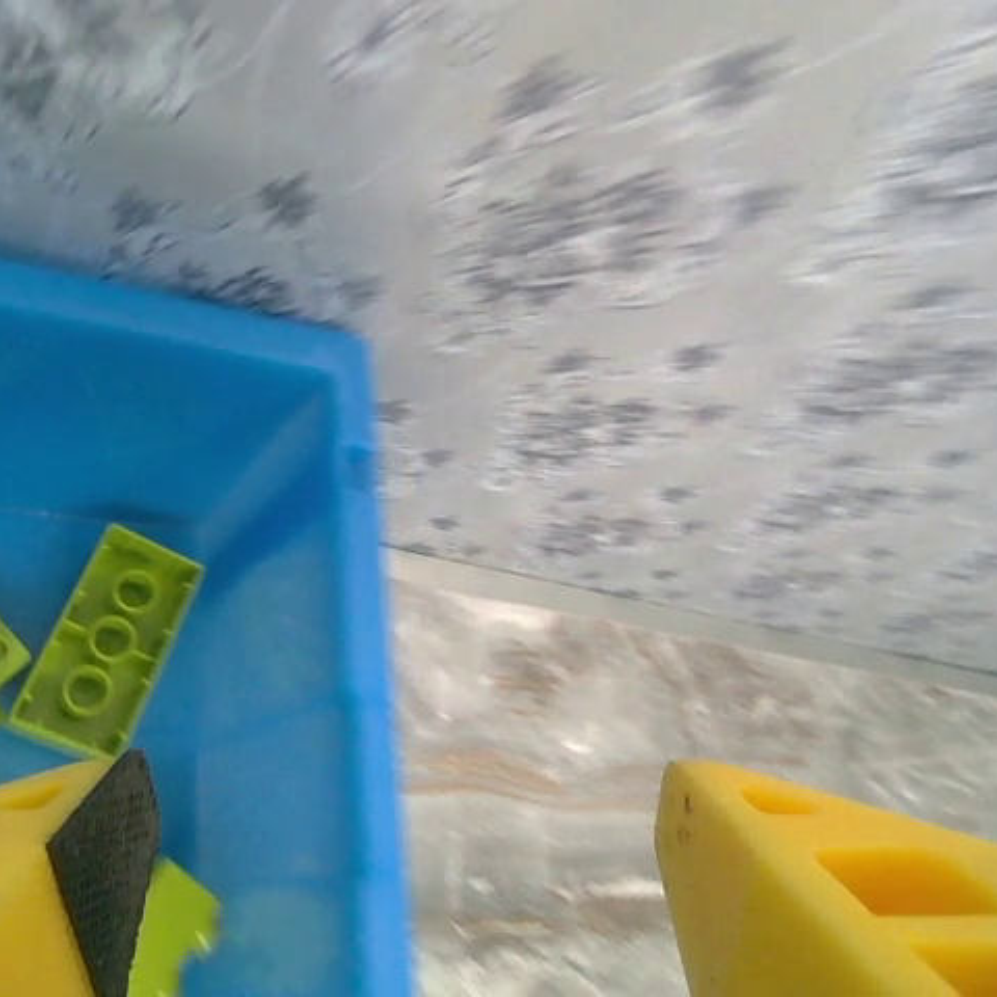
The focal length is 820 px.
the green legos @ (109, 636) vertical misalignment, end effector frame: 6.8cm down.
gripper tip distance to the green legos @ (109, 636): 16.8cm.
